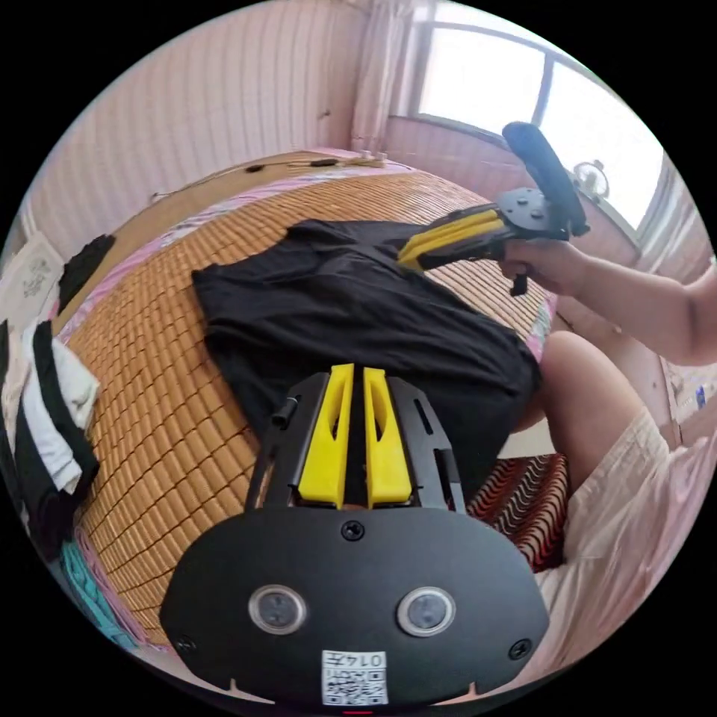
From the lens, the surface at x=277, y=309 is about 30.9 centimeters away.
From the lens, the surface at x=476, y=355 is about 33.7 centimeters away.
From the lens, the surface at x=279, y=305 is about 32.0 centimeters away.
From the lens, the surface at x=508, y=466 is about 41.0 centimeters away.
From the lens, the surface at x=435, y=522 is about 4.6 centimeters away.
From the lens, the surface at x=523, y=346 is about 36.4 centimeters away.
